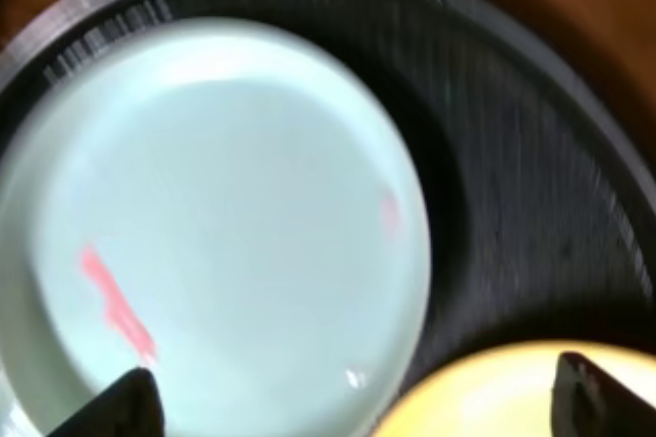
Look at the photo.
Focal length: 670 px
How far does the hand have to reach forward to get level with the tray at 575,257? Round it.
roughly 15 centimetres

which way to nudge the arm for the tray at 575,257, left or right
right

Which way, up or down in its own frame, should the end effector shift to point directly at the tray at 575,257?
down

